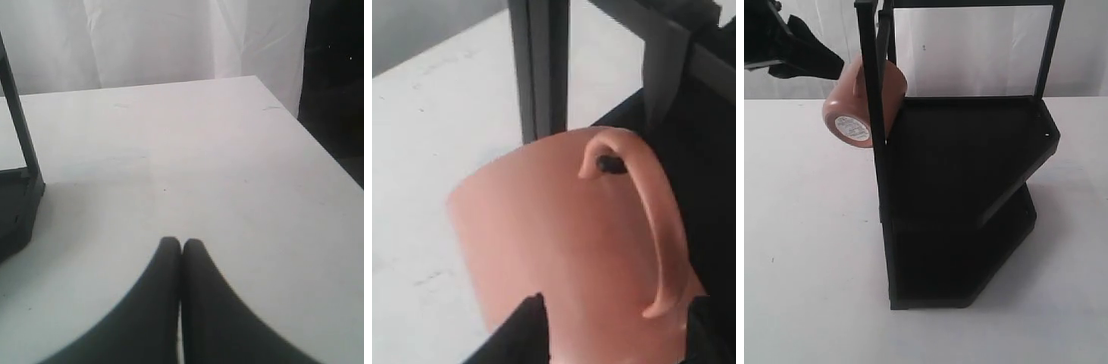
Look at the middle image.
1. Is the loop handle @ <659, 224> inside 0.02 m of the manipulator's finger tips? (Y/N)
N
